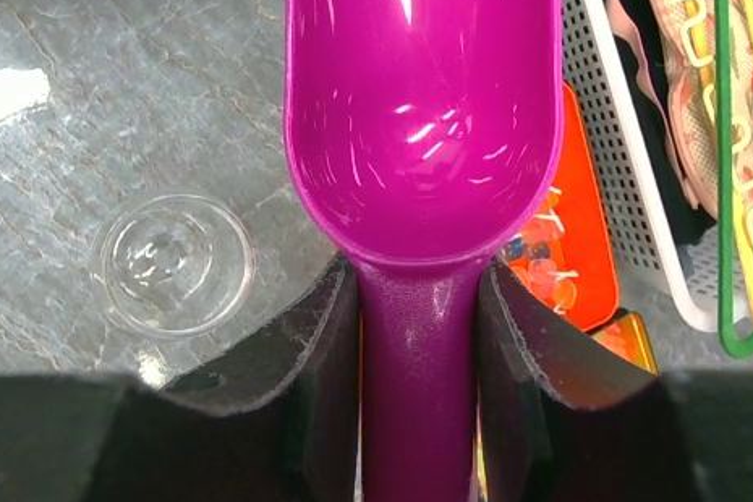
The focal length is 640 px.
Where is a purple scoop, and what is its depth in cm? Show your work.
Location: (421, 125)
Edge pixels: (290, 170), (553, 170)
Size in pixels = 553 − 290 = 263 px
Real size ≈ 5.3 cm
Depth = focal length × real size ÷ size in pixels = 640 × 5.3 ÷ 263 = 12.9 cm
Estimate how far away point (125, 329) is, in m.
0.370
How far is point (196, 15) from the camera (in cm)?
40.4
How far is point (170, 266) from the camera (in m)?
0.384
